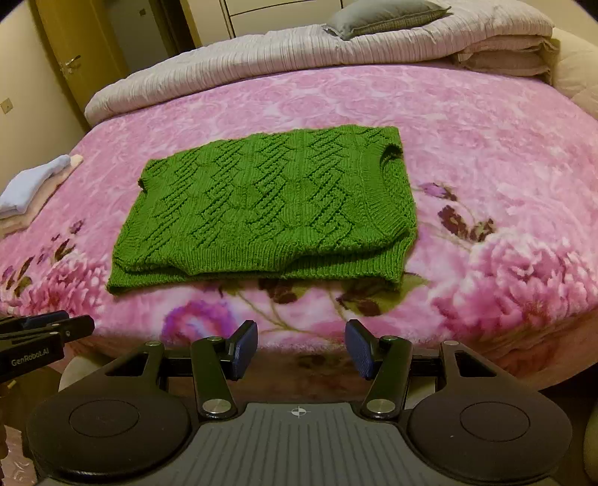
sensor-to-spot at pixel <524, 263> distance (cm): 22
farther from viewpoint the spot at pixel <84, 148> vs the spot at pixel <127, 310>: spot at pixel <84, 148>
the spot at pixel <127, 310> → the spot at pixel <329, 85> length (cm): 63
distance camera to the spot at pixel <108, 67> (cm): 113
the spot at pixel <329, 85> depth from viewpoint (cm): 58
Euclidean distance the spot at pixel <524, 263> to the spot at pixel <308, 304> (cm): 23
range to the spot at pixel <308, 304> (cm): 25
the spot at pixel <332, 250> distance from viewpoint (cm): 25
